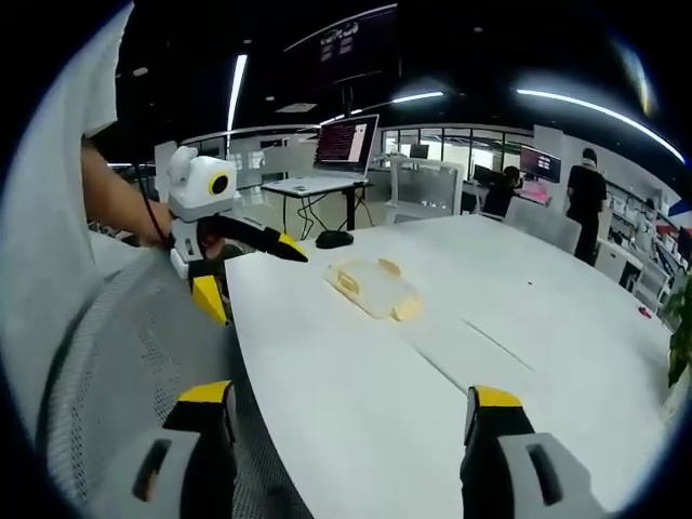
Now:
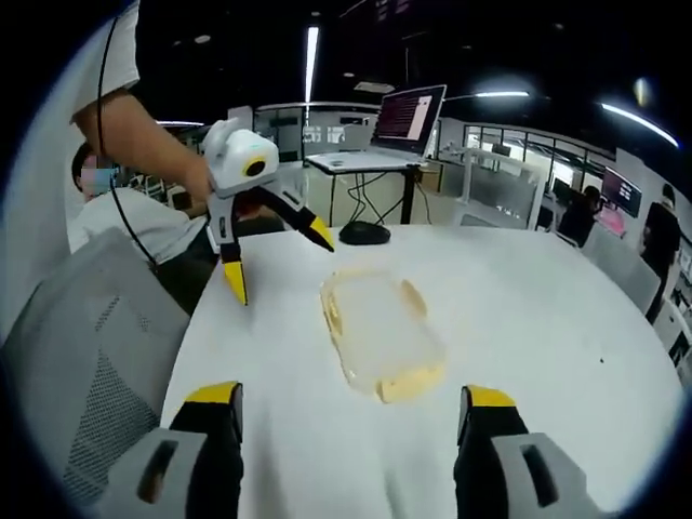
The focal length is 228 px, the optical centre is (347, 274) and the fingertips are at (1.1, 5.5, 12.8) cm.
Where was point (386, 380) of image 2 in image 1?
[396, 307]
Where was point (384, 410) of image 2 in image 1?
[401, 325]
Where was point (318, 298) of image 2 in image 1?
[326, 283]
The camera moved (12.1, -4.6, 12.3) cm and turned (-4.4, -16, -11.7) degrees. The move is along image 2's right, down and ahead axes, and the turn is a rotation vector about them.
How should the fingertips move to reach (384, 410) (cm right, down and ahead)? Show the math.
Match in image 1: (401, 325)
Lens distortion: too large to triangulate
Estimated depth ≈ 17.5 cm
Right of the camera ≈ 3.3 cm
Down from the camera ≈ 12.0 cm
From the fingertips = (right, down, depth) - fingertips = (3.3, 12.0, 17.5) - (1.1, 5.5, 12.8) = (2.2, 6.5, 4.7) cm
Between the fingers? no
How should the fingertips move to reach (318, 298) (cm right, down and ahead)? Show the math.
Match in image 1: (326, 283)
Lens distortion: small
With the camera's turn undone = (326, 283) rotated by (4.4, 16, 11.7) degrees = (390, 268)
Disparity in x = 390 - 318 = 72 px
Pixels from centre = 390 - 347 = 43 px
Depth = (focal length * move right - pixels from centre * move ahead) / disparity = (228 * 12.1 - 43 * 12.3) / 72 = (2758.8 - 528.9) / 72 = 2229.9 / 72 = 31.0 cm
Right of the camera = (x - centre x) * depth / focal length = (318 - 347) * 31.0 / 228 = -3.9 cm
Down from the camera = (y - centre y) * depth / focal length = (298 - 274) * 31.0 / 228 = 3.3 cm
From the fingertips = (right, down, depth) - fingertips = (-3.9, 3.3, 31.0) - (1.1, 5.5, 12.8) = (-5.0, -2.2, 18.2) cm
Between the fingers? no
